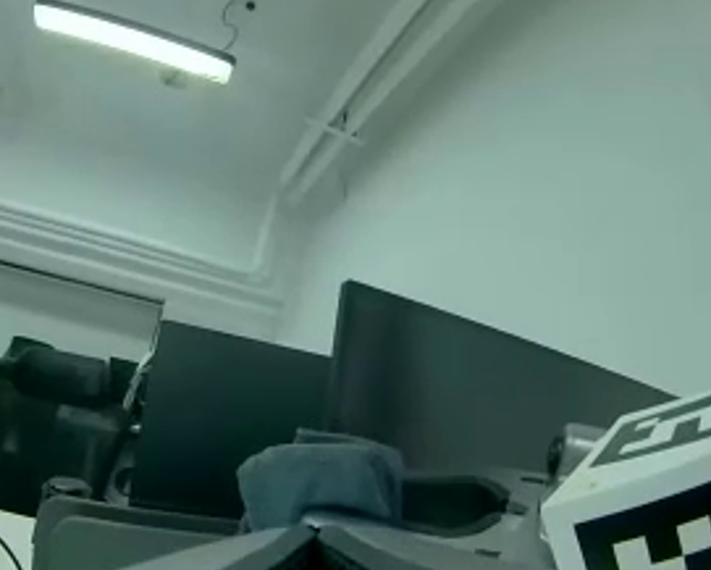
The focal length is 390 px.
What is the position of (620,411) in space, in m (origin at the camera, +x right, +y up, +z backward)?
(0.294, -0.130, -0.385)

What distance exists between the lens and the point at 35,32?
215.3 cm

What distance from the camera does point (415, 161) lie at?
88.76 inches

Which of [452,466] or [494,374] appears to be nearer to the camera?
[452,466]

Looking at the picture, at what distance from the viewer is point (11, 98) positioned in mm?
2615

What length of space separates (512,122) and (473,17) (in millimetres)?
913

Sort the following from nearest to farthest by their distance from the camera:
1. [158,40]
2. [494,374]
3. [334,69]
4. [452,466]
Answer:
[452,466], [494,374], [158,40], [334,69]

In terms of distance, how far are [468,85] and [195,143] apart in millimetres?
2320

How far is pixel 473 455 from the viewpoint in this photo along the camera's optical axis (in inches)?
10.58

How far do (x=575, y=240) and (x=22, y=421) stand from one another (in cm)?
187.8

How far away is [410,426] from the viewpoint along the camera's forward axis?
9.77 inches

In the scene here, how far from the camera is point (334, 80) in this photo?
2.705 metres

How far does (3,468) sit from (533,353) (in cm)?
156.5

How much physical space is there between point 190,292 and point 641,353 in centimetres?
316.6

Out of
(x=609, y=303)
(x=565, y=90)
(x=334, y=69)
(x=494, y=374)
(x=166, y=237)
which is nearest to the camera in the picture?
(x=494, y=374)

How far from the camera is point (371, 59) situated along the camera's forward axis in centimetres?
194.1

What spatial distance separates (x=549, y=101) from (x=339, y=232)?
185.0cm

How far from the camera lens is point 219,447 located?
45.2 cm

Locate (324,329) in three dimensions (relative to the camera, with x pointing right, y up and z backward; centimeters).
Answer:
(-21.3, -30.4, -269.2)

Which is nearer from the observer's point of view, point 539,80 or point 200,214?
point 539,80

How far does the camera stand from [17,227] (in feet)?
7.871

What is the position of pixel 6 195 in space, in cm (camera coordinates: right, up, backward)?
(-275.5, 81.0, -248.4)
